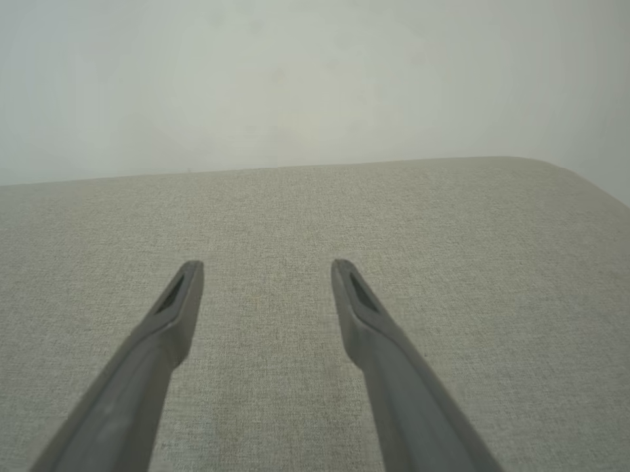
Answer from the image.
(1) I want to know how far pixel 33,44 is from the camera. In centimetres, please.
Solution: 41.0
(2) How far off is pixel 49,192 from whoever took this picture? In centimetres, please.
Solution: 34.6
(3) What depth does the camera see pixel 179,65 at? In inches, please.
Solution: 17.8
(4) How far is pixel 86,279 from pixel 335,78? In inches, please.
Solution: 17.0
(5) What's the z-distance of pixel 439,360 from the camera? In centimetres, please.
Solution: 19.4
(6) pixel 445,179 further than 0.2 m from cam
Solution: Yes.
